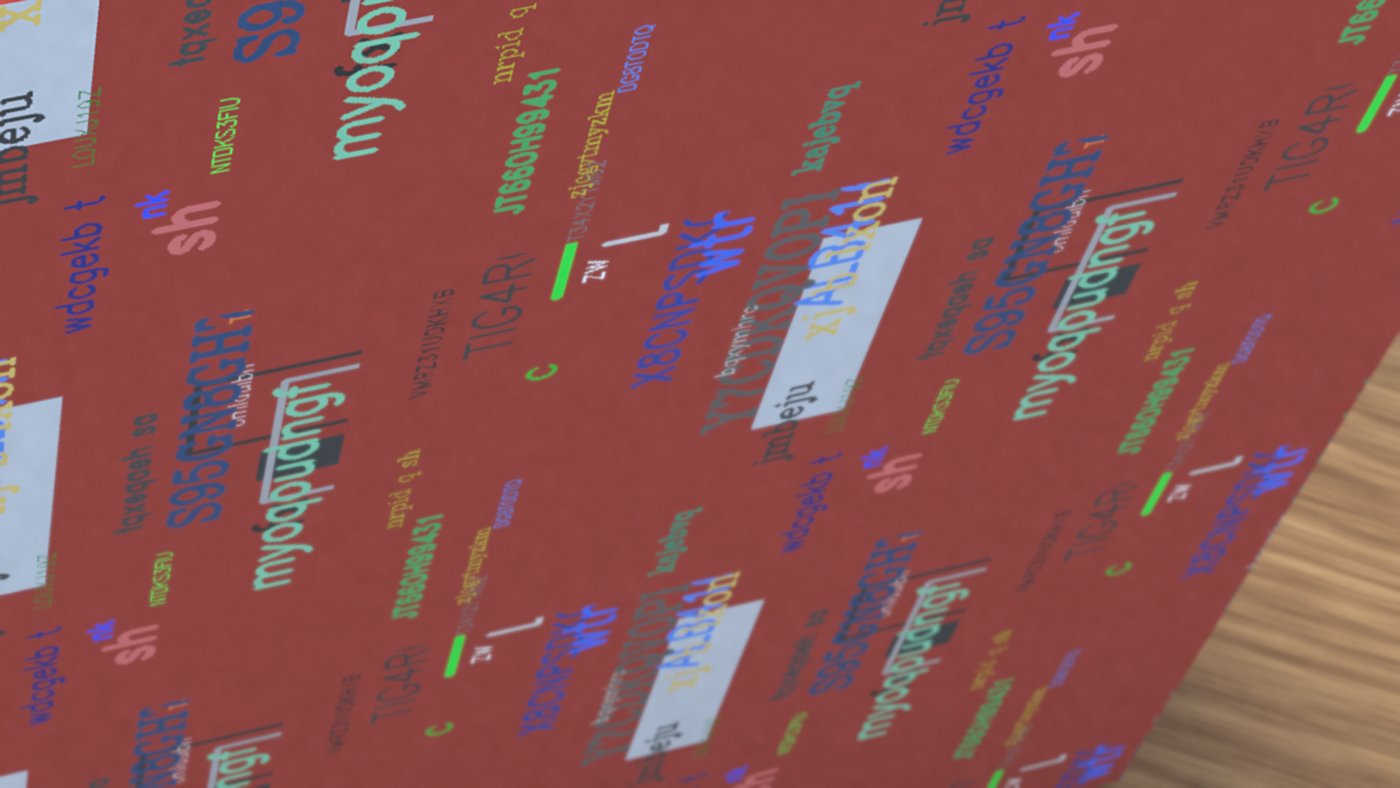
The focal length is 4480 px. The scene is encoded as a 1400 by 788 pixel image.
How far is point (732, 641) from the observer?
0.58 m

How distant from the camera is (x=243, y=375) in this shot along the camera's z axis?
472mm

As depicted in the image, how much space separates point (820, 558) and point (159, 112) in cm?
17.0

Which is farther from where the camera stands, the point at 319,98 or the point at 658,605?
the point at 658,605

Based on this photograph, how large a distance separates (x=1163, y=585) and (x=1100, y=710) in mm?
43

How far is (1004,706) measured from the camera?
64.0 cm

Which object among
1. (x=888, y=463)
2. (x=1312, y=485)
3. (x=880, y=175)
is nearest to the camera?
(x=880, y=175)

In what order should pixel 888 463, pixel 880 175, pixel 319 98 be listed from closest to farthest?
pixel 319 98
pixel 880 175
pixel 888 463

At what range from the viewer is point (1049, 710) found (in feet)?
2.13

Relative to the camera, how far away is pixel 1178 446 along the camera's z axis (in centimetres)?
57.4

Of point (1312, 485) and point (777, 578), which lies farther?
point (1312, 485)

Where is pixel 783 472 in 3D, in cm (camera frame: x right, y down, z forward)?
(1.0, 0.9, 54.1)

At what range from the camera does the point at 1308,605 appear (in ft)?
2.32

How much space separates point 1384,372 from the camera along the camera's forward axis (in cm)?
73.2

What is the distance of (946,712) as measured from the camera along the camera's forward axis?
2.082 feet

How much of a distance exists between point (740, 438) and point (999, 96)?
7.2 cm

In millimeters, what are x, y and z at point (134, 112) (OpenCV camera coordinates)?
(-53, -26, 417)

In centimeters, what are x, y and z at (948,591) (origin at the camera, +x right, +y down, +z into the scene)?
(3.3, 2.6, 59.3)

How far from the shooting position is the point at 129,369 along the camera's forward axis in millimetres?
462

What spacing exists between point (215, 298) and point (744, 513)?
11.1cm

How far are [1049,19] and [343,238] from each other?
7.6 centimetres

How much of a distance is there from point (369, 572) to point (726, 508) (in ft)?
0.15

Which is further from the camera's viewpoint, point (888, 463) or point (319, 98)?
point (888, 463)
